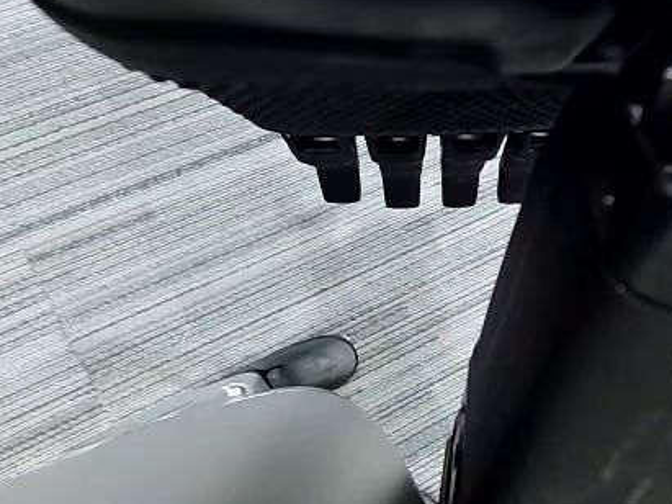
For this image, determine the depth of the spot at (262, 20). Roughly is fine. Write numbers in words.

six centimetres

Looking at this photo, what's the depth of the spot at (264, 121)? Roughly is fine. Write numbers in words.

nine centimetres

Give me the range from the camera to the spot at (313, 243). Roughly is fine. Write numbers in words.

sixty-four centimetres

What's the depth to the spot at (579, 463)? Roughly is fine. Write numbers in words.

six centimetres

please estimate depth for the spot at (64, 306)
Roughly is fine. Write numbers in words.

sixty-two centimetres

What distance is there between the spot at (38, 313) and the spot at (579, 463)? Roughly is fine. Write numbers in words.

sixty-six centimetres

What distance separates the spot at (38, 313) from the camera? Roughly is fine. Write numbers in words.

sixty-two centimetres

